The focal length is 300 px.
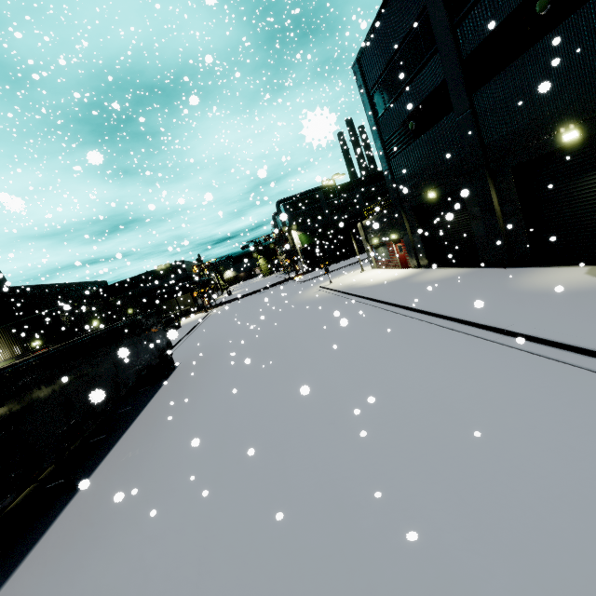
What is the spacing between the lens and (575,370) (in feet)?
20.5

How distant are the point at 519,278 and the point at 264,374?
1119 cm

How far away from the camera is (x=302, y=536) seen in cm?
472

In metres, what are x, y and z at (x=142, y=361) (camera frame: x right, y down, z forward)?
(-7.95, 3.27, 15.28)

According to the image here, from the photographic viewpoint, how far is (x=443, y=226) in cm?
1848

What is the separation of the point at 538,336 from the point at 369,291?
13.1 m

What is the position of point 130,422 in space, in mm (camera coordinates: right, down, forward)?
(-7029, 5228, 12531)

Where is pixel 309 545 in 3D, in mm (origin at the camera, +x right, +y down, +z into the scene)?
(177, 3769, 4543)

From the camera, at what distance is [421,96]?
15.9m

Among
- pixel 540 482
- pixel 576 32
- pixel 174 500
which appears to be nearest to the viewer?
pixel 540 482

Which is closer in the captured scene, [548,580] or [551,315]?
[548,580]

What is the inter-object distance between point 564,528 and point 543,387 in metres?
3.15

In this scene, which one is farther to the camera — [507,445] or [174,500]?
[174,500]

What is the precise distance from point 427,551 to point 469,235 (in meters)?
16.5

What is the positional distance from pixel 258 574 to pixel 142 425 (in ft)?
30.6

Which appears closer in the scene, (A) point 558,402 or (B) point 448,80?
(A) point 558,402

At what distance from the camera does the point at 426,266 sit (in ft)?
70.1

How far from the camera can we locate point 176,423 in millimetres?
10781

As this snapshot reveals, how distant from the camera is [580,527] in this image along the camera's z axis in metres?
3.58

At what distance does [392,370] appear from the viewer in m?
8.99

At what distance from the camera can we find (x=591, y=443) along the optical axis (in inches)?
179

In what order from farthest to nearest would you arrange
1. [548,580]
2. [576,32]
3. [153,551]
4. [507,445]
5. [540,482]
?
[576,32], [153,551], [507,445], [540,482], [548,580]

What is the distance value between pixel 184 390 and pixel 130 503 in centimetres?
716
